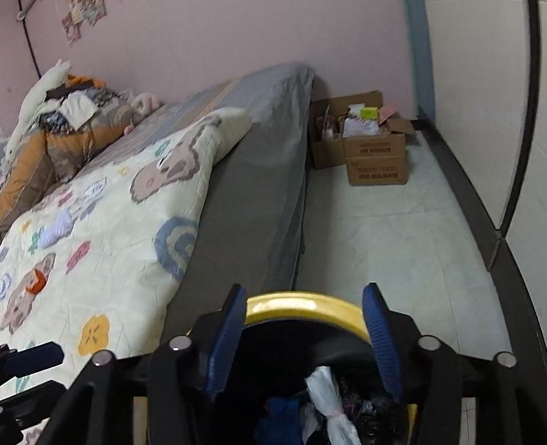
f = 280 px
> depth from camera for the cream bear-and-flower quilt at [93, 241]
About 0.426 metres
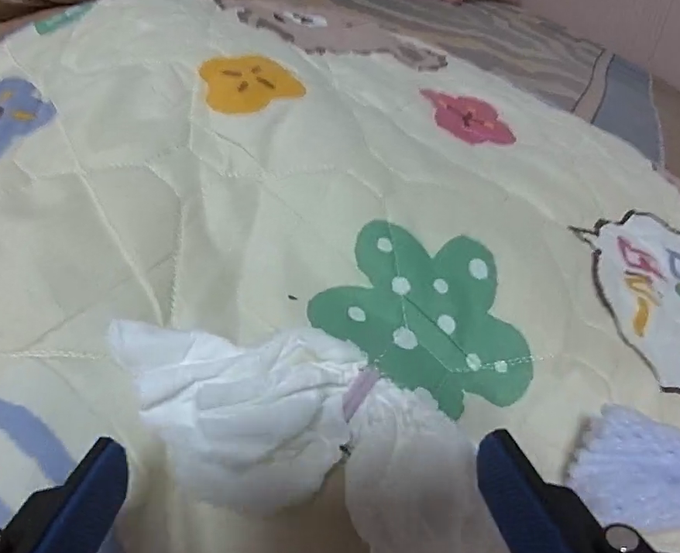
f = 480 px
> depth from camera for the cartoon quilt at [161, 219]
About 0.188 metres
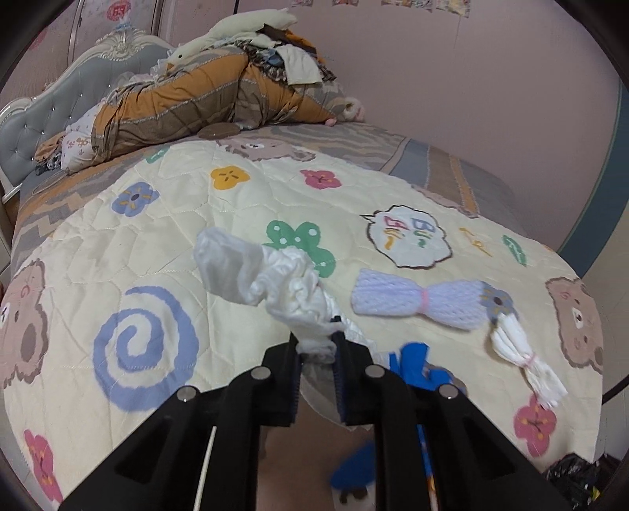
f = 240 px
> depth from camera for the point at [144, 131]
About 0.601 metres
